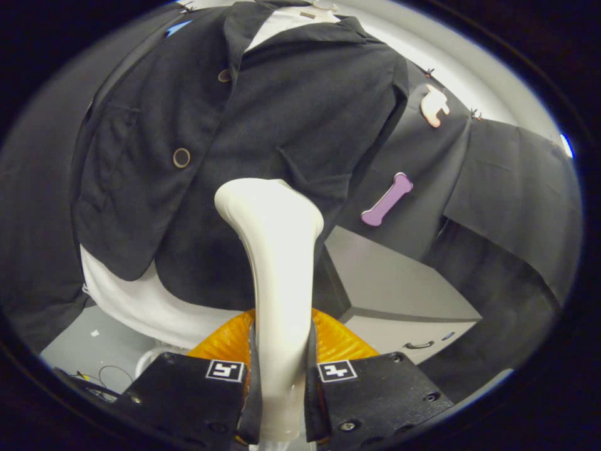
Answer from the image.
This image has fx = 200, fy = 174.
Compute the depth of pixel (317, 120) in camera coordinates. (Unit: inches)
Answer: 7.5 inches.
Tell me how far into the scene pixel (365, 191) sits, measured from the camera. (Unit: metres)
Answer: Estimated at 0.787 metres.
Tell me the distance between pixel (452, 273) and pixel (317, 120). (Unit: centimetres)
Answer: My estimate is 96.3 centimetres.
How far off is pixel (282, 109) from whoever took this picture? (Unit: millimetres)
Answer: Depth: 176 millimetres.
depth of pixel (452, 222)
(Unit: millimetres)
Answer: 814 millimetres.
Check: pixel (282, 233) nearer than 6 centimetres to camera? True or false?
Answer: False.
